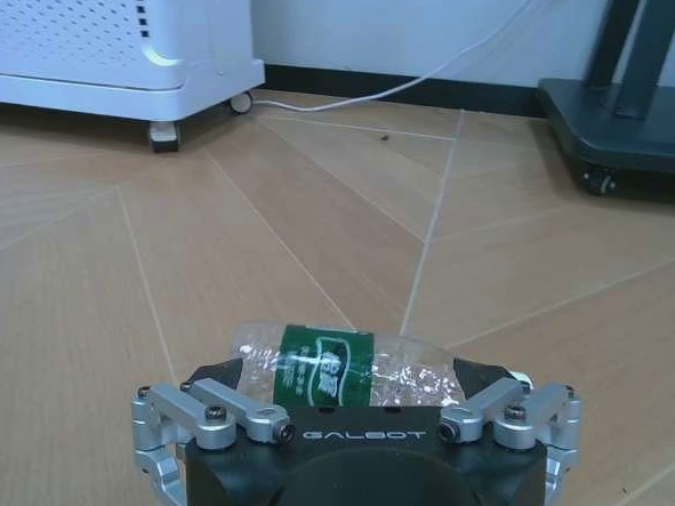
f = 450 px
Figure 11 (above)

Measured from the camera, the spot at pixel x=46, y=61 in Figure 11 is 64.0 centimeters away.
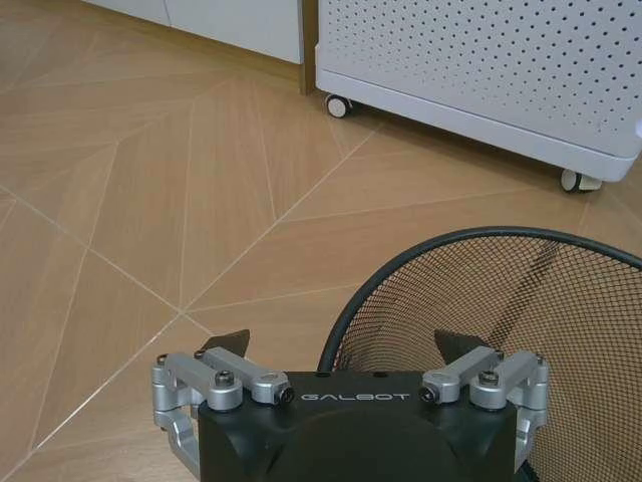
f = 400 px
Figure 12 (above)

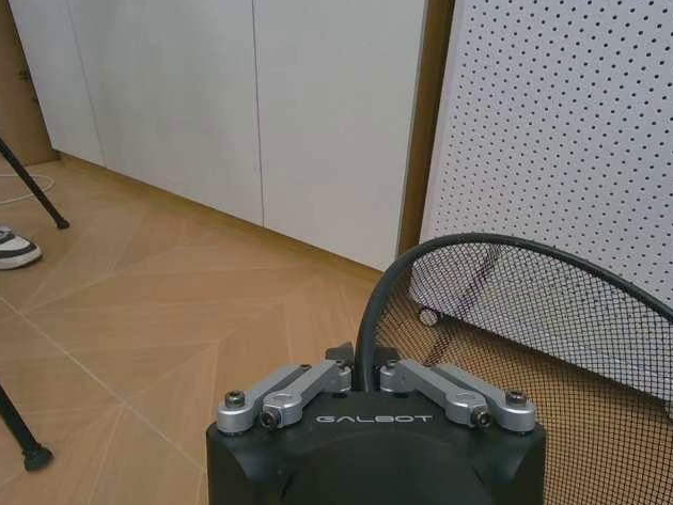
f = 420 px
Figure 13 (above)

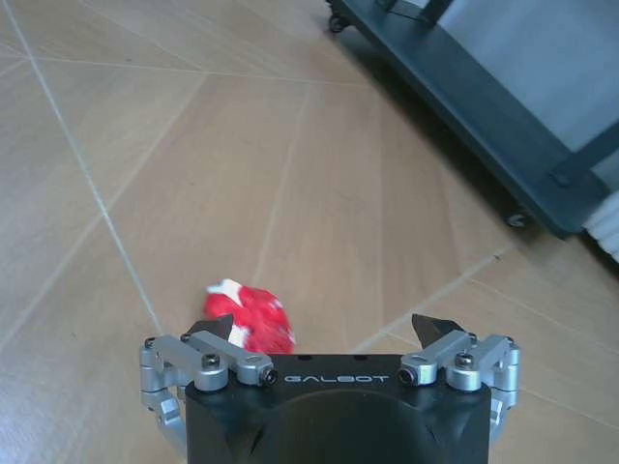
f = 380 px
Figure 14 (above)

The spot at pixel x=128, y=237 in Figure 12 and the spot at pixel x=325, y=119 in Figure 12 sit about 44.7 centimeters from each other.
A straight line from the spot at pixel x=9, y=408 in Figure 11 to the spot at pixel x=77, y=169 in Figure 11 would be 44.0 centimeters long.
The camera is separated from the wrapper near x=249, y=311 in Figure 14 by 28.9 centimeters.
